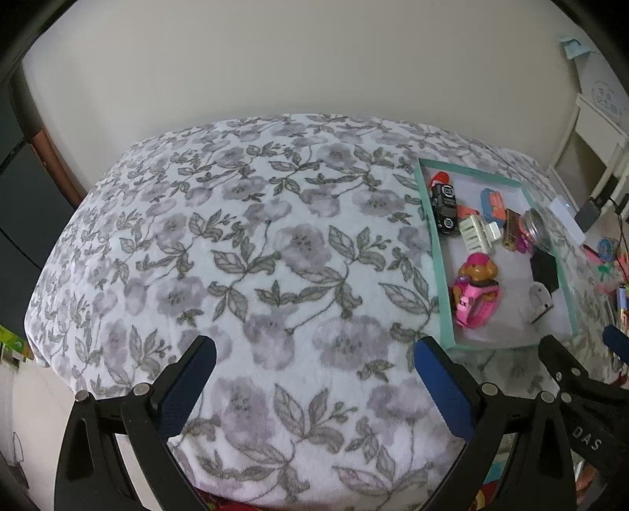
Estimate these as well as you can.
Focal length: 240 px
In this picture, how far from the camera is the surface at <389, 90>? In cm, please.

Approximately 42.1 cm

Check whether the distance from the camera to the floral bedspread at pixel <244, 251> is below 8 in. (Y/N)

N

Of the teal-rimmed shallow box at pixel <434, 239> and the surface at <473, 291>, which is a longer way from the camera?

The teal-rimmed shallow box at pixel <434, 239>

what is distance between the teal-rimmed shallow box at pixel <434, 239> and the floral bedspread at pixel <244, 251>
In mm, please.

Approximately 234 mm

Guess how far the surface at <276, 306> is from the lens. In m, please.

Approximately 0.255 m

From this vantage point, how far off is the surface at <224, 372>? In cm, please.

Approximately 21.9 cm

